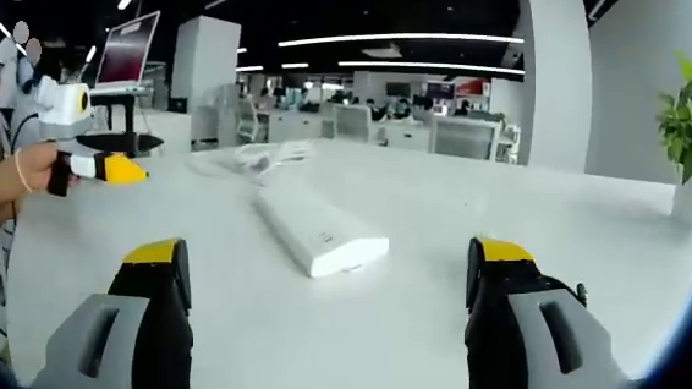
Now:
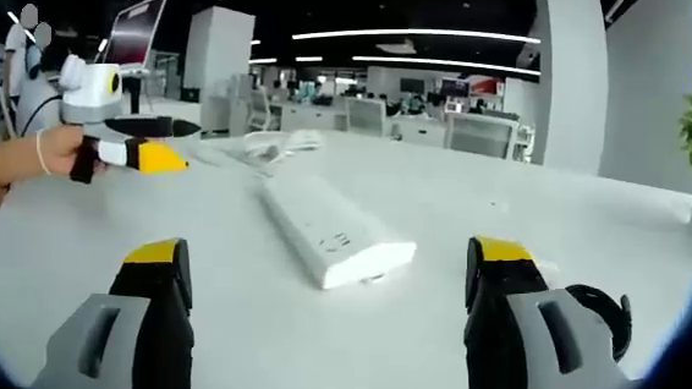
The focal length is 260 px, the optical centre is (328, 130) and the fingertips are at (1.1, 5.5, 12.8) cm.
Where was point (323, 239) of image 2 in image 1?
[311, 237]
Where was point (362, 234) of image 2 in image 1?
[344, 232]
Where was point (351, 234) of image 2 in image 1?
[334, 232]
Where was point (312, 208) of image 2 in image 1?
[302, 213]
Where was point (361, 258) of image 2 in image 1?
[341, 251]
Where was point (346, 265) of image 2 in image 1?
[328, 257]
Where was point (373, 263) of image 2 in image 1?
[353, 256]
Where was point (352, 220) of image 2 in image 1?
[337, 222]
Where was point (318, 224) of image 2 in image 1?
[307, 226]
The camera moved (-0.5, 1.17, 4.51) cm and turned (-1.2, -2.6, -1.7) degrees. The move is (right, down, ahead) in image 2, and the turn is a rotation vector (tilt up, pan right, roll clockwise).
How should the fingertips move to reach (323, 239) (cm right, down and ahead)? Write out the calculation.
In image 1: (311, 237)
Lens distortion: small
Without the rotation = (311, 237) rotated by (1.2, 2.6, 1.7) degrees = (320, 230)
Parallax in y = 230 - 239 = -9 px, too small to triangulate
Estimated depth ≈ 21.4 cm
Right of the camera ≈ -0.5 cm
Down from the camera ≈ 9.5 cm
Offset = (right, down, depth) - fingertips = (-0.5, 9.5, 21.4) - (1.1, 5.5, 12.8) = (-1.6, 4.0, 8.6) cm
Between the fingers? no
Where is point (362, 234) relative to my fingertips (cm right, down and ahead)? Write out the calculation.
In image 1: (344, 232)
Lens distortion: small
Without the rotation = (344, 232) rotated by (1.2, 2.6, 1.7) degrees = (353, 227)
Parallax in x = 353 - 362 = -9 px, too small to triangulate
Estimated depth ≈ 21.7 cm
Right of the camera ≈ 3.0 cm
Down from the camera ≈ 9.2 cm
Offset = (right, down, depth) - fingertips = (3.0, 9.2, 21.7) - (1.1, 5.5, 12.8) = (1.9, 3.7, 8.9) cm
Between the fingers? no
